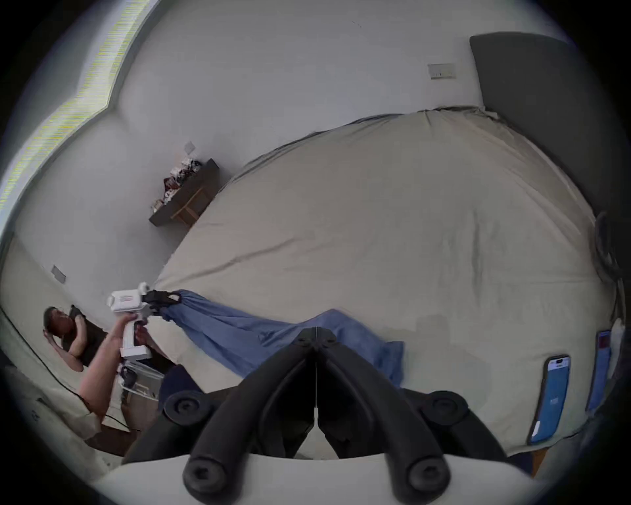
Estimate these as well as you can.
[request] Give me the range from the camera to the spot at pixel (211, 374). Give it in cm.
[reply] It's about 34.8 cm away.
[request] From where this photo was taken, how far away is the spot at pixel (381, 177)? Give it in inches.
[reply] 21.3 in or so.
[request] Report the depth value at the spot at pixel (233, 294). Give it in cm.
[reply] Looks like 48.9 cm.
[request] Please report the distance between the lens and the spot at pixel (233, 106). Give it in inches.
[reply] Close to 41.7 in.
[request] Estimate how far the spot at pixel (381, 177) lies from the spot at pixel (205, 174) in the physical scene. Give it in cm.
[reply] They're about 162.8 cm apart.
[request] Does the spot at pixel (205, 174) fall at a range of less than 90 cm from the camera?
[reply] Nope.
